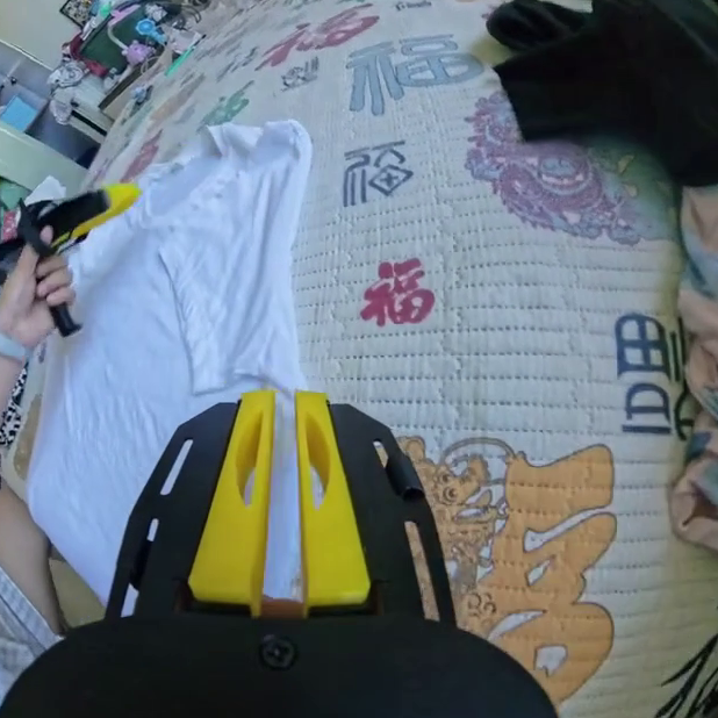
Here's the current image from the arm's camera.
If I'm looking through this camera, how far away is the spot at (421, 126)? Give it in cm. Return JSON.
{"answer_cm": 24.2}
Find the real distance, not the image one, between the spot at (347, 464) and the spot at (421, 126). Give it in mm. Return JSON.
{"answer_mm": 279}
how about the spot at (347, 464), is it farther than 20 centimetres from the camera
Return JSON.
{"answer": false}
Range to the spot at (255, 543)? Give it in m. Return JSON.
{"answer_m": 0.061}
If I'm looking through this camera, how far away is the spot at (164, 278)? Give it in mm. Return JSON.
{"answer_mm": 299}
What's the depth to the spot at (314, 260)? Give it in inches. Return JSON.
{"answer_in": 9.4}
